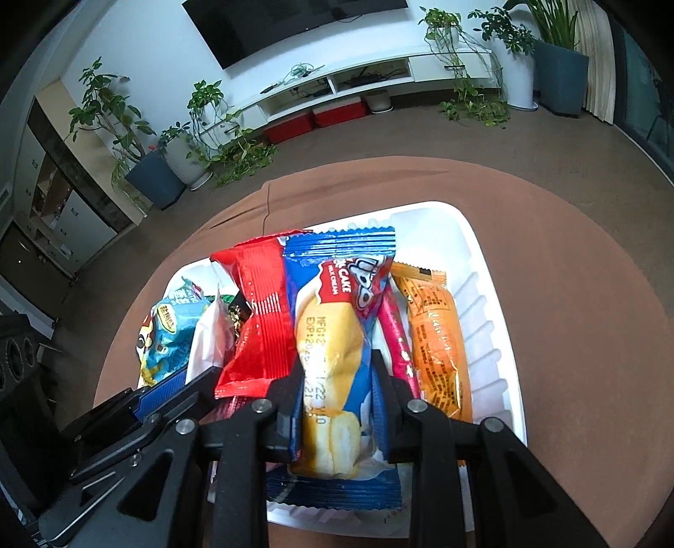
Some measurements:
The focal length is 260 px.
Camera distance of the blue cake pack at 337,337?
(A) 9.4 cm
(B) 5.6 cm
A
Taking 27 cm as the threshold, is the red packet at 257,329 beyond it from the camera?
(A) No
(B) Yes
A
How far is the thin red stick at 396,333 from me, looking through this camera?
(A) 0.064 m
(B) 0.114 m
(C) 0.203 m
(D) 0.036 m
B
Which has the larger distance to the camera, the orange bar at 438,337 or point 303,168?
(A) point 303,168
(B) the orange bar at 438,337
A
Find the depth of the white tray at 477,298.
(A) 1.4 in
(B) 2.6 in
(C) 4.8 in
C
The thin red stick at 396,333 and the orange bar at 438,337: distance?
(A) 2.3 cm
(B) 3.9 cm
A
